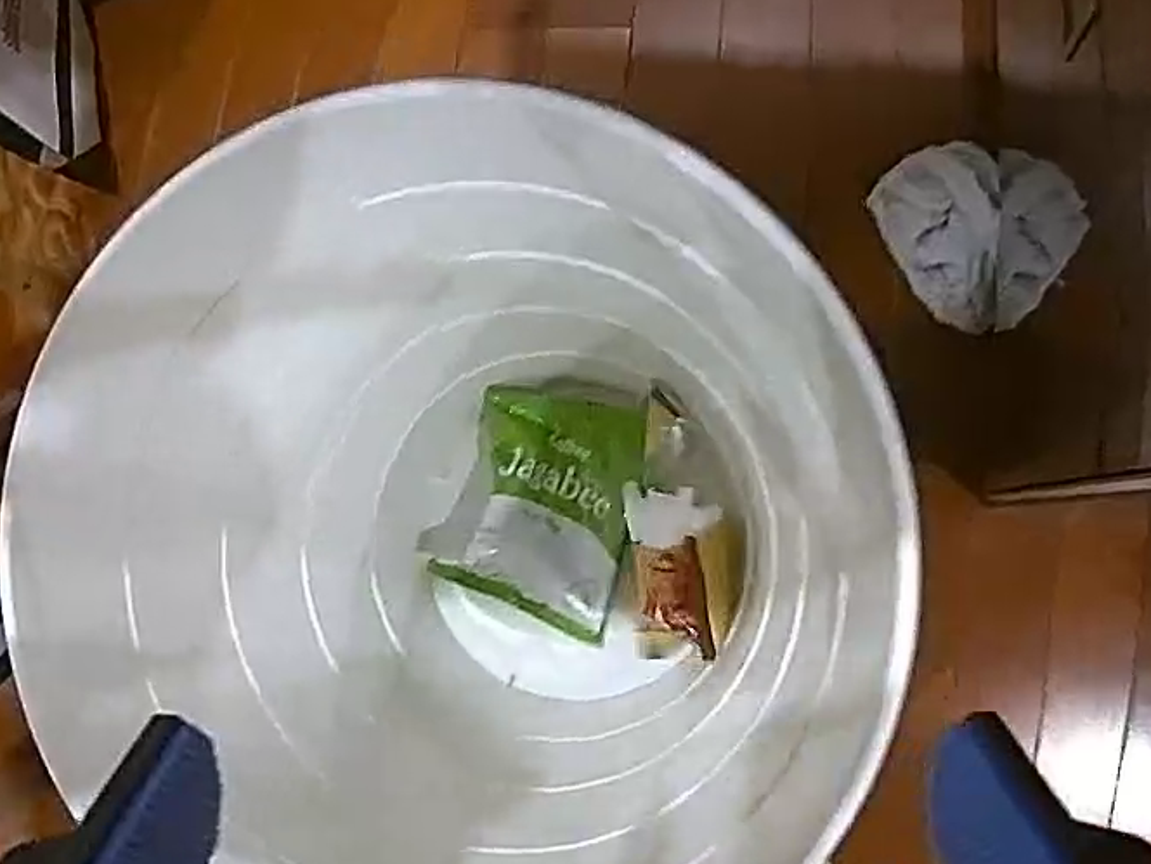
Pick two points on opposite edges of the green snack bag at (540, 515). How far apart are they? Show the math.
Actual size ≈ 11.2 cm
Opposite edges: (513, 604), (578, 396)
Size in pixels = sqrt((578 - 513)^2 + (604 - 396)^2) = 218 px
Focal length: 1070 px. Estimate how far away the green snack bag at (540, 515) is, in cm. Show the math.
Depth = focal length * actual size / size in pixels = 1070 * 11.2 / 218 = 55.0 cm
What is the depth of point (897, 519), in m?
0.259
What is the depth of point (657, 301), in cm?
38.3
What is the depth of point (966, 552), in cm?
73.2
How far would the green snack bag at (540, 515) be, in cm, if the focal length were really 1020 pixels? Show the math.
Depth = focal length * actual size / size in pixels = 1020 * 11.2 / 218 = 52.4 cm
